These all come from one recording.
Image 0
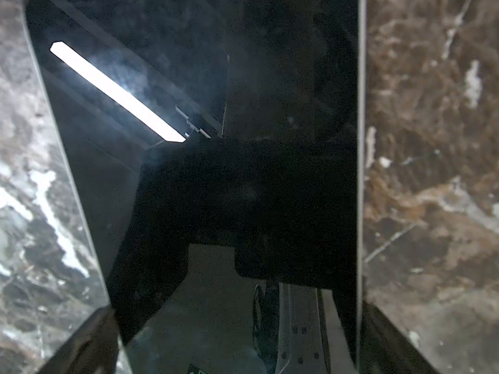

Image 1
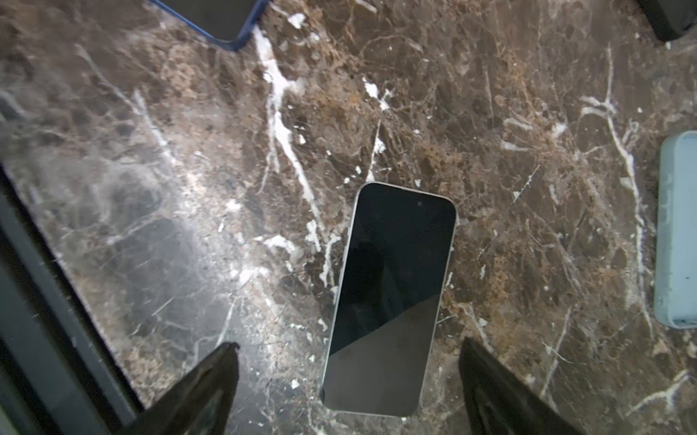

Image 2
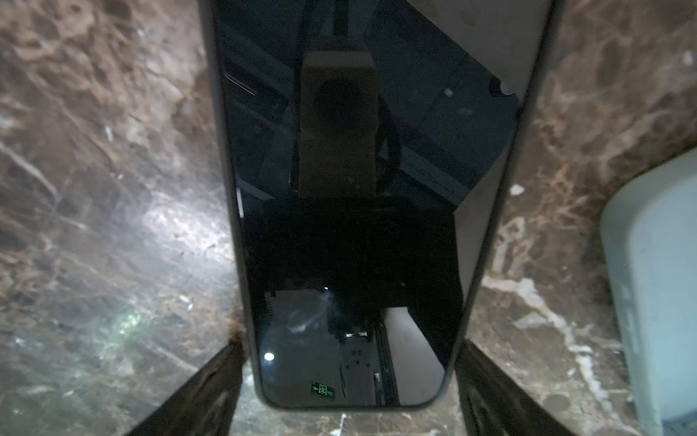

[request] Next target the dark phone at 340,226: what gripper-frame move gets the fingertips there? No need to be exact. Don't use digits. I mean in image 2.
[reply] Left: zero centimetres; up: five centimetres; forward: one centimetre
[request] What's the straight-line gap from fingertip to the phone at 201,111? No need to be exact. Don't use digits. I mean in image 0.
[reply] Six centimetres
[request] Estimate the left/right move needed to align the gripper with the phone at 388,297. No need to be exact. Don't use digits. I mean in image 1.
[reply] Right: three centimetres
